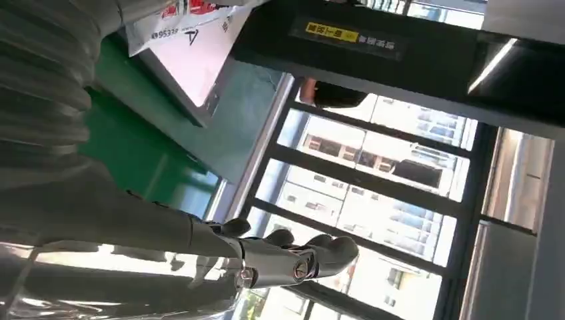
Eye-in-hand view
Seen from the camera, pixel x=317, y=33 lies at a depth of 54.1 cm.
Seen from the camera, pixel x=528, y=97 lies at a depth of 43.4 cm.
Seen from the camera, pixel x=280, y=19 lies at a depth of 57.2 cm.
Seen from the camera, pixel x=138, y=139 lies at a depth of 47.8 cm.
